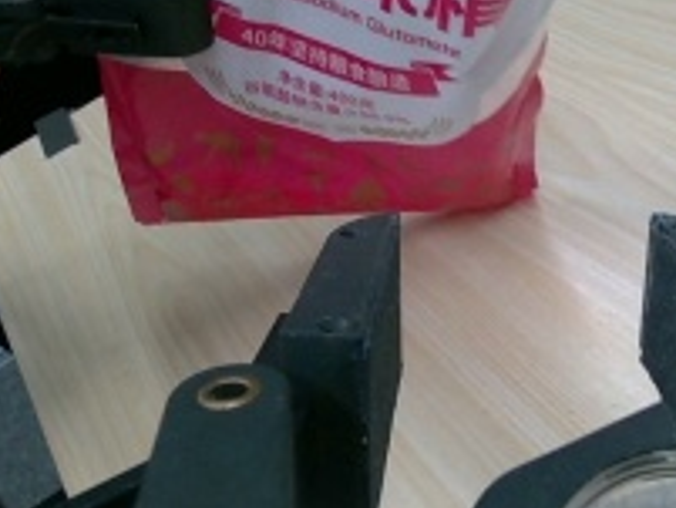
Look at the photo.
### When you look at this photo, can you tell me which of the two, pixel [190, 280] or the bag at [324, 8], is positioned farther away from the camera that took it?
Pixel [190, 280].

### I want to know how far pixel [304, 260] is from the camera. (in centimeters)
Around 33.0 cm.

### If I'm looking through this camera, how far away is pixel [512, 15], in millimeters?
Around 197 mm.

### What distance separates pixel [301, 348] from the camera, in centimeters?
Around 7.5 cm.

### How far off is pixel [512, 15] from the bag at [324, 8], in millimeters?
Around 53 mm.

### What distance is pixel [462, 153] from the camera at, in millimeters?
Around 277 mm.

